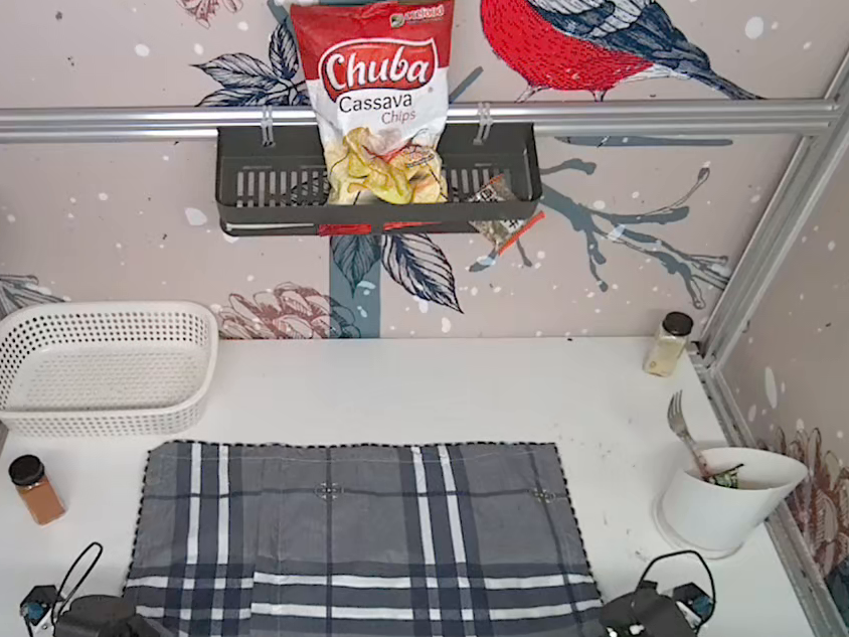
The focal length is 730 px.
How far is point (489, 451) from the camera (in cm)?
110.2
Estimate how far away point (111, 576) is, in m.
0.960
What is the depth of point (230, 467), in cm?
108.2
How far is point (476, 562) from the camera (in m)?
0.985
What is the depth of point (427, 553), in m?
0.987
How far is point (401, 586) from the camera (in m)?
0.959
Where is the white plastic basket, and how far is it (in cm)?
(48, 368), 122.1 cm
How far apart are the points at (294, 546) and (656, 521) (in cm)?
49.8
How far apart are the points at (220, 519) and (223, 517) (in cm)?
0.8
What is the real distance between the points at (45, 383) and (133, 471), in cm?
24.6
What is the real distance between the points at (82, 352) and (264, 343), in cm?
30.4
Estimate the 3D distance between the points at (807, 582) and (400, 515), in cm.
56.6
